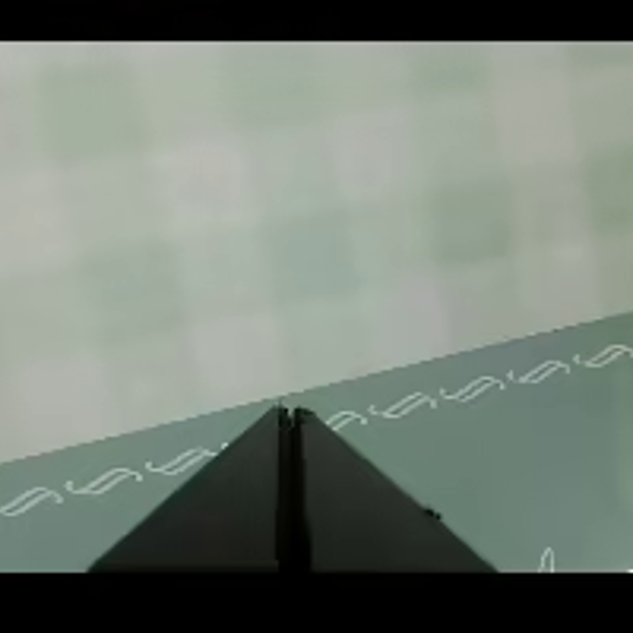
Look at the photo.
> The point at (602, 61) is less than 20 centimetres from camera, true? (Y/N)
N
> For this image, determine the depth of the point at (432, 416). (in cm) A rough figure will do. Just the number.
36
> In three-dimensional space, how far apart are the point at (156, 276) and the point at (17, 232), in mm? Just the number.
60
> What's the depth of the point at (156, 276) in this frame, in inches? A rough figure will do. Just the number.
13
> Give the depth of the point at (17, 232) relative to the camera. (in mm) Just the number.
317
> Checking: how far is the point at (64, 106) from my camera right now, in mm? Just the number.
316
